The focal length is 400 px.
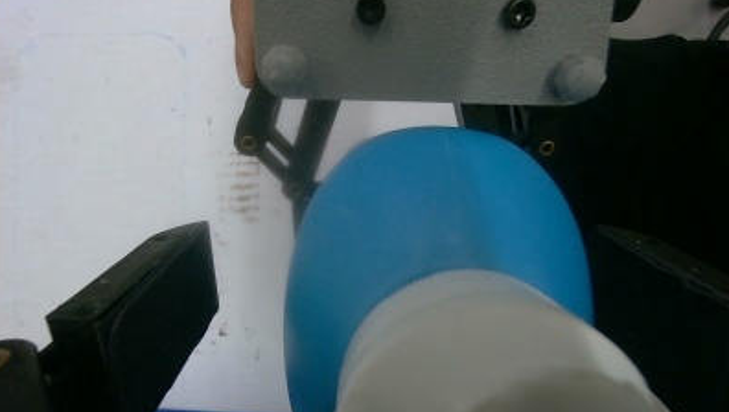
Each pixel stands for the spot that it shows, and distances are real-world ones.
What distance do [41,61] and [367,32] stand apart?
0.453 meters

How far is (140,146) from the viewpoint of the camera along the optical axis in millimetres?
395

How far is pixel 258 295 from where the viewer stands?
1.280 ft

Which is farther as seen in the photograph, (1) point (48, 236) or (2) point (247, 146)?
(1) point (48, 236)

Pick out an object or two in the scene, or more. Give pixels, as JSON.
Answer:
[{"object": "white cap", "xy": [481, 355]}]

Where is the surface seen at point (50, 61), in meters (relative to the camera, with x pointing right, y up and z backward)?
(-0.320, 0.147, -0.398)

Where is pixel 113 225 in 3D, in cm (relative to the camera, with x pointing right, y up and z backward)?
(-25.4, -2.0, -39.6)

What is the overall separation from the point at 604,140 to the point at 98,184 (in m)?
0.538

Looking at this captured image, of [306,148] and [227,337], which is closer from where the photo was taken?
[306,148]

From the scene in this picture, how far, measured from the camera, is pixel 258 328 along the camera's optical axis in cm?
39.0

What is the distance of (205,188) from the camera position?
39.2 cm

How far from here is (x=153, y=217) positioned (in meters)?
0.394

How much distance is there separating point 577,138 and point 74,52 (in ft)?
1.760

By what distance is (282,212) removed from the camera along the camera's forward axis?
0.389 m

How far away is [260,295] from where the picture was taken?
390 mm

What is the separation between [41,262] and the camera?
1.308 ft

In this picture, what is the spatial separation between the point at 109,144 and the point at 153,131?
0.048 m
